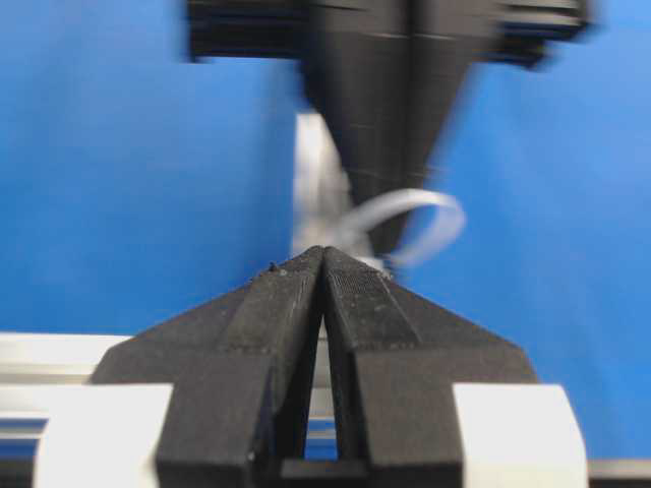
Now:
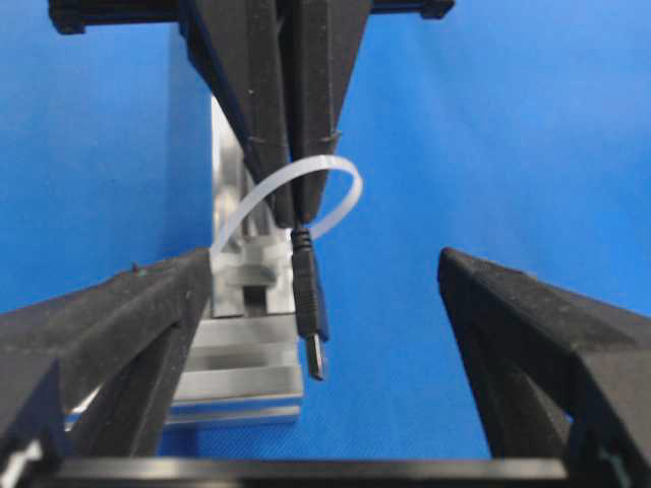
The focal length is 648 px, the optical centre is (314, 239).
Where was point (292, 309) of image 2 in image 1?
hidden
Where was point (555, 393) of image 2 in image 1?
on the gripper
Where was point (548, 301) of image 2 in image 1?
on the gripper
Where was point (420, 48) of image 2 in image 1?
[506, 101]
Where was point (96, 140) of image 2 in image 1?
[194, 162]
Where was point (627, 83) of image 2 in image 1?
out of view
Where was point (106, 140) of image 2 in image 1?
[204, 163]
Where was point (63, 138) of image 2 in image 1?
[165, 157]
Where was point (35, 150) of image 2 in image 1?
[138, 166]
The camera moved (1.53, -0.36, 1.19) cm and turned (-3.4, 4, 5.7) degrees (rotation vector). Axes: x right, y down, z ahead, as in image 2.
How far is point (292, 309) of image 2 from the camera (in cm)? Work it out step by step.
Match in image 1: hidden, so can't triangulate
Depth by eye ≈ 22.4 cm
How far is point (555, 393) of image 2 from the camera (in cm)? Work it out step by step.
Match in image 1: it moves with the camera, so can't triangulate
Depth by eye ≈ 9.2 cm
